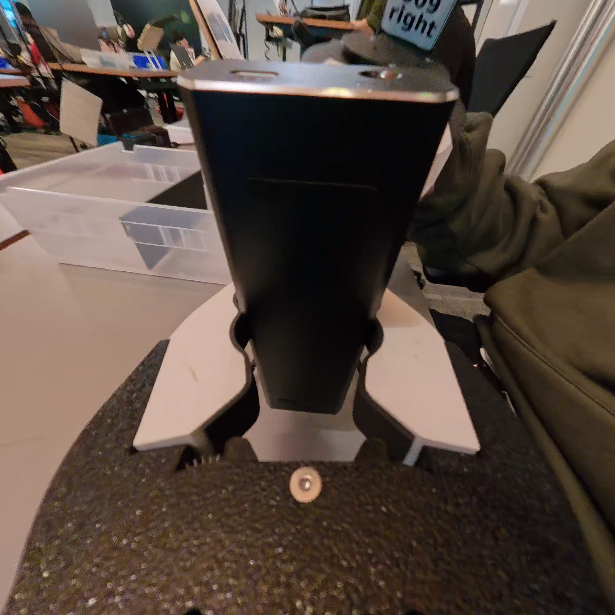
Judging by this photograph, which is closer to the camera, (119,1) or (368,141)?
(368,141)

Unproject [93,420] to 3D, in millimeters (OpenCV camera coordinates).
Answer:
(-53, 28, 64)

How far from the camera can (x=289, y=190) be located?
60 millimetres

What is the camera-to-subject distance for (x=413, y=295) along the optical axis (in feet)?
1.08

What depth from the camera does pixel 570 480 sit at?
0.18m

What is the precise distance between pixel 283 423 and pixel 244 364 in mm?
148

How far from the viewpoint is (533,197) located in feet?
0.91

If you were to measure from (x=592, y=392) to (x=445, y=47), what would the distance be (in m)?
0.95

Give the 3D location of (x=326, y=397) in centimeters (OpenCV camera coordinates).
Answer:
(1.0, 4.9, 13.9)

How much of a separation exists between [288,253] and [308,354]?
0.05 metres

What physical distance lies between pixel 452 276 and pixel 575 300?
116 mm

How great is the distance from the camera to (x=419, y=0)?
159 millimetres

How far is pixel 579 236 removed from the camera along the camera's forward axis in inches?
9.95

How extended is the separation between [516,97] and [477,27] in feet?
3.86

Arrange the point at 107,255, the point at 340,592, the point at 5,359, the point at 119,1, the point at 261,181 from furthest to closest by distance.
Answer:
the point at 119,1 > the point at 107,255 > the point at 5,359 > the point at 261,181 > the point at 340,592

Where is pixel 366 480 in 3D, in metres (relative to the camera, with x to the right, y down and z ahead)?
(0.011, 0.033, 0.049)

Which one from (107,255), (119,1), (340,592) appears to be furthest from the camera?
(119,1)

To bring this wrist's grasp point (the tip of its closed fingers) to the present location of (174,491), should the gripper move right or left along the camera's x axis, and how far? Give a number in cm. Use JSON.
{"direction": "left", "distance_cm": 2.4}

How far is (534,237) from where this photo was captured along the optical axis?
0.29m

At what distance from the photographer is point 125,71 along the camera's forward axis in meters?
2.22

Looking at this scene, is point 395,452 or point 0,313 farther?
point 0,313

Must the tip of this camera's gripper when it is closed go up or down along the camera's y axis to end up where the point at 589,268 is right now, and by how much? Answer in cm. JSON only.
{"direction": "up", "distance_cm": 2.7}

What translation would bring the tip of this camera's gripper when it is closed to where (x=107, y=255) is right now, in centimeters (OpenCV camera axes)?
(-24.9, -5.4, 17.8)

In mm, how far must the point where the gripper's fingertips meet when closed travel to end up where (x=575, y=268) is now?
295

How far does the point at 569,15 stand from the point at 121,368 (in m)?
4.59

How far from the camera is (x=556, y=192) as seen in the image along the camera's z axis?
0.28 m
